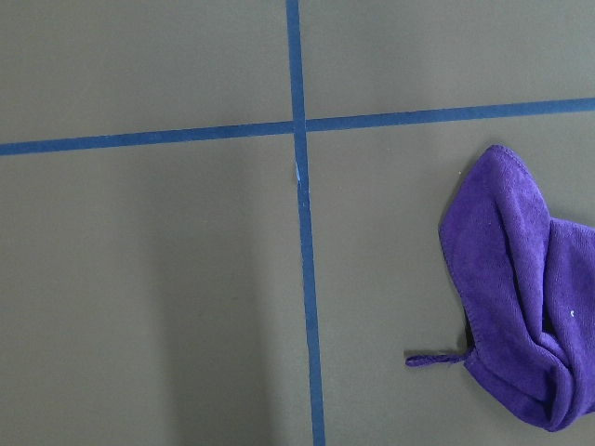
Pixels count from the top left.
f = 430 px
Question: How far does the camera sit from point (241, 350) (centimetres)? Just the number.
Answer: 36.2

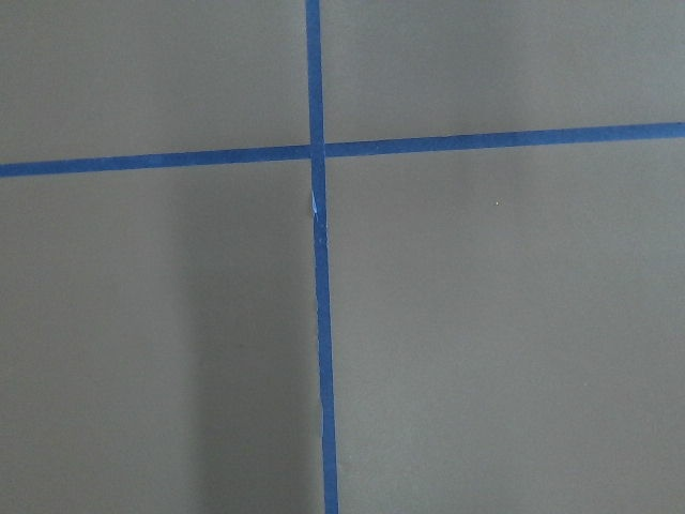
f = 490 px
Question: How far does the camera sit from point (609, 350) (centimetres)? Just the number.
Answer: 34.2

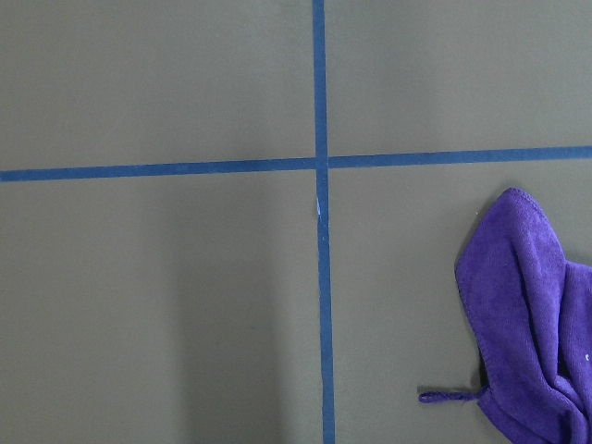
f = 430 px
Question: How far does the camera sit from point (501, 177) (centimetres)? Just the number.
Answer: 35.4

